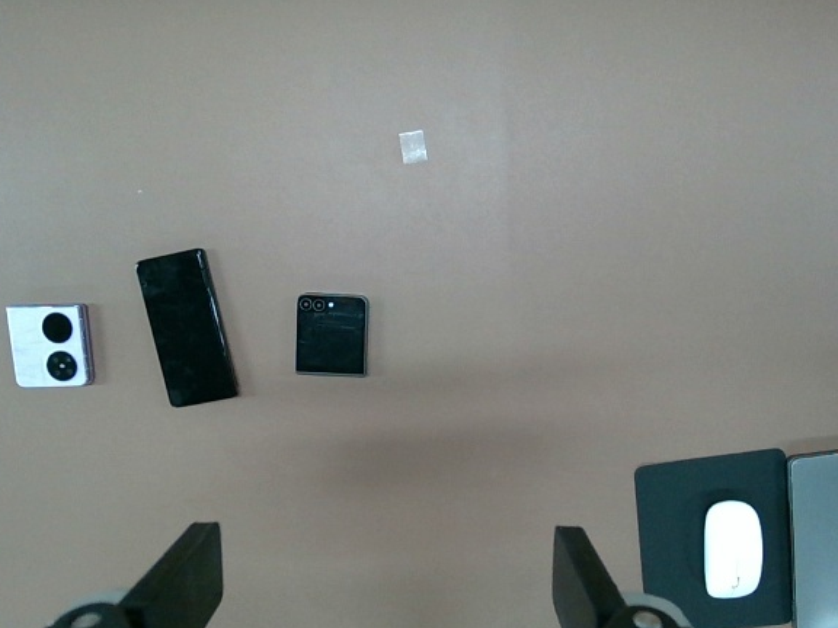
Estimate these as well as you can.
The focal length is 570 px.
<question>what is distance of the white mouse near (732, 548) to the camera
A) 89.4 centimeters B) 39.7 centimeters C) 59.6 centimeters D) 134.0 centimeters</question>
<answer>C) 59.6 centimeters</answer>
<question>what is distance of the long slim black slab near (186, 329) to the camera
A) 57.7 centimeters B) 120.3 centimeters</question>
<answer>A) 57.7 centimeters</answer>
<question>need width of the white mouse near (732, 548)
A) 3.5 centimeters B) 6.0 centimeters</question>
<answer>B) 6.0 centimeters</answer>
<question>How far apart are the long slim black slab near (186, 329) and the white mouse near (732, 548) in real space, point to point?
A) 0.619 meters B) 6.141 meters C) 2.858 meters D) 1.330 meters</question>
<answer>A) 0.619 meters</answer>
